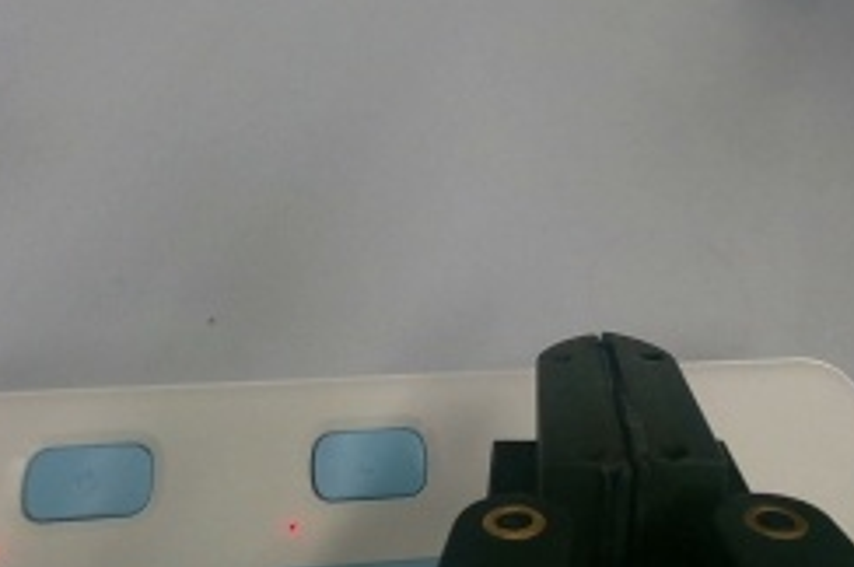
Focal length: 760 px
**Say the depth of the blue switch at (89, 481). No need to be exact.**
The camera is 12 centimeters from the blue switch at (89, 481).

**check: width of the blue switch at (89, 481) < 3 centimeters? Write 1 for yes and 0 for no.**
1

